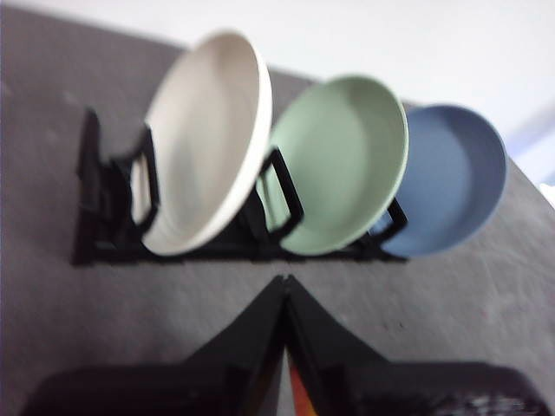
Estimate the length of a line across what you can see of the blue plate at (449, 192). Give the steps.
True span ≈ 17.7 cm
Opposite edges: (437, 251), (464, 108)
Apparent span = √((464 − 437)² + (251 − 108)²) = 146 px
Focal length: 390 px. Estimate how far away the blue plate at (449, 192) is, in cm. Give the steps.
Depth = focal length × true span / apparent span = 390 × 17.7 / 146 = 47.3 cm
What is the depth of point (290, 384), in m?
0.348
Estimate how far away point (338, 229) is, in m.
0.385
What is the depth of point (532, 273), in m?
0.649
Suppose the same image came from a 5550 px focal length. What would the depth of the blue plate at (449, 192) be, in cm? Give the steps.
Depth = focal length × true span / apparent span = 5550 × 17.7 / 146 = 672.8 cm
